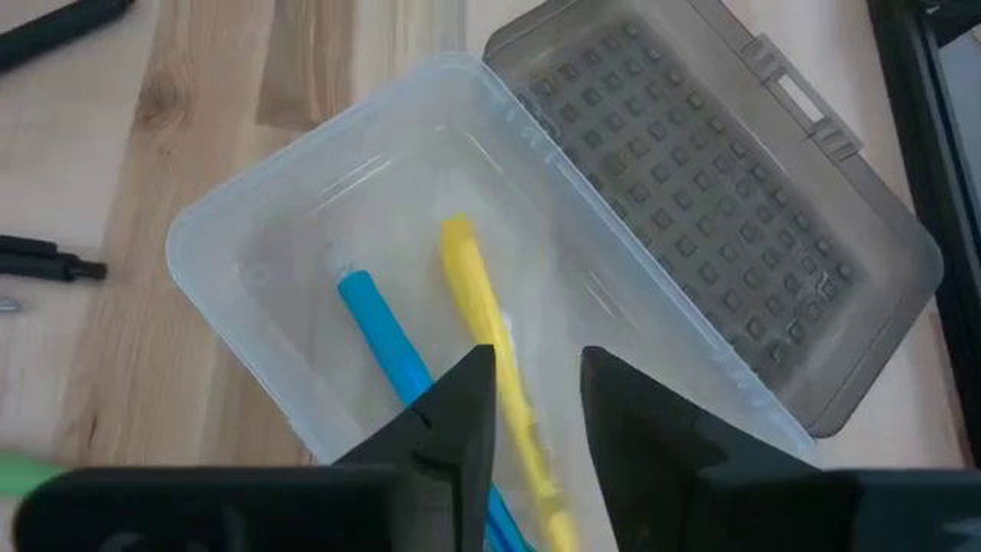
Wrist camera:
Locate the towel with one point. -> Towel not visible.
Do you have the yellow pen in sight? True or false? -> True.
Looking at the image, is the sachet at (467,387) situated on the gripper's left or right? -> Sachet not visible.
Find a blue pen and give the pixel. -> (390,345)
